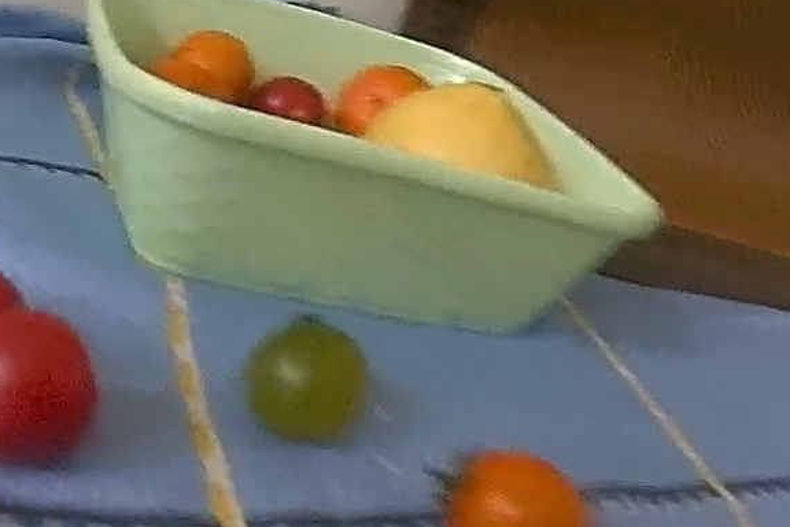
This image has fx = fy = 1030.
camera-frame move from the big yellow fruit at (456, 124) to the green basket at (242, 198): 56 millimeters left, 31 millimeters down and 42 millimeters back
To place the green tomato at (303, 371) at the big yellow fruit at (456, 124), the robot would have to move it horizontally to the right in the image.
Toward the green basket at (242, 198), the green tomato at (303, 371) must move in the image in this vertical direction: up.
